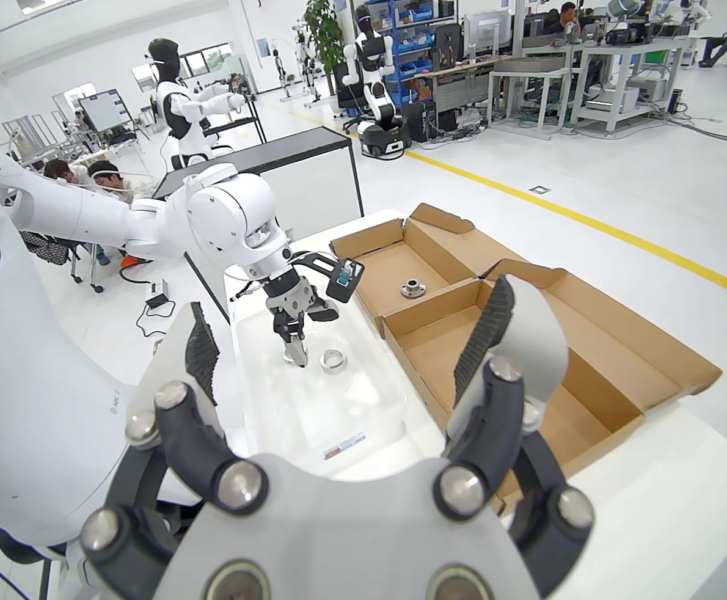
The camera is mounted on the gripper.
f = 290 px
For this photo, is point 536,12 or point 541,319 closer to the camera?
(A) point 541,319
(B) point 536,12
(A)
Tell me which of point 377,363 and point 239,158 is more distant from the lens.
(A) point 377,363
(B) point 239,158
(B)
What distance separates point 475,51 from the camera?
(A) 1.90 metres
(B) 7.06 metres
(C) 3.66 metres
(C)
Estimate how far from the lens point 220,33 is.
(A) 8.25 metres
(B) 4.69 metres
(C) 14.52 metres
(B)
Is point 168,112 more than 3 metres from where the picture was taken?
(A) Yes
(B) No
(B)
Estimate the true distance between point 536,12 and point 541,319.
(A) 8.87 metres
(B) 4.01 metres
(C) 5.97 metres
(C)
